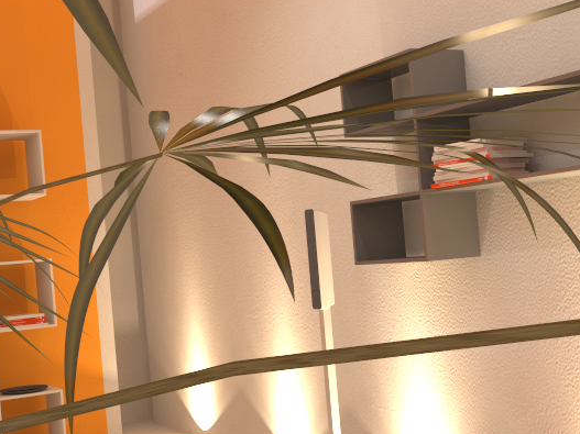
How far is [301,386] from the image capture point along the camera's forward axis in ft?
16.4

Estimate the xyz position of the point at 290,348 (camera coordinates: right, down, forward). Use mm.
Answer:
(-1, 689, 5070)

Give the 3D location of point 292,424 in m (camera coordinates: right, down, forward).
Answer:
(0.01, 1.09, 5.10)

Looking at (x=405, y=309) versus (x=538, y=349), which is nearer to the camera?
(x=538, y=349)

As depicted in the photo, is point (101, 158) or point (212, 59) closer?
point (212, 59)

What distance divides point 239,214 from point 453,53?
2064mm

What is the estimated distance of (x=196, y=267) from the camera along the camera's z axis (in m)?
6.05

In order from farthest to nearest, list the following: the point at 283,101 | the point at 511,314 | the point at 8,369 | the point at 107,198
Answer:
the point at 8,369
the point at 511,314
the point at 107,198
the point at 283,101

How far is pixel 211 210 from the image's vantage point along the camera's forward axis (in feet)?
19.1

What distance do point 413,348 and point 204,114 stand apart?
974mm

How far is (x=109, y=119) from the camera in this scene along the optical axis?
7.07m

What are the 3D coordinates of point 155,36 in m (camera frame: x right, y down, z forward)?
(-0.88, -1.18, 6.41)

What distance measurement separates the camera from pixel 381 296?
4322 mm

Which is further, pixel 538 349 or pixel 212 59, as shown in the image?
pixel 212 59

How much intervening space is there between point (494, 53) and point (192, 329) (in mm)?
3182

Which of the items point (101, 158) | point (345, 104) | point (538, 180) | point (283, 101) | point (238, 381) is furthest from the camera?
point (101, 158)

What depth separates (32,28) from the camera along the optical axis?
20.8ft

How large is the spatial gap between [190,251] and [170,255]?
349mm

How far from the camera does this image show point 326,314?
433cm

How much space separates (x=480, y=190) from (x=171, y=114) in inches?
118

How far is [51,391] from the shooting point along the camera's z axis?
5809 millimetres

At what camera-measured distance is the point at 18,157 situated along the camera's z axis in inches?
245

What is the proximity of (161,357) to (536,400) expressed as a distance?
3.62 metres
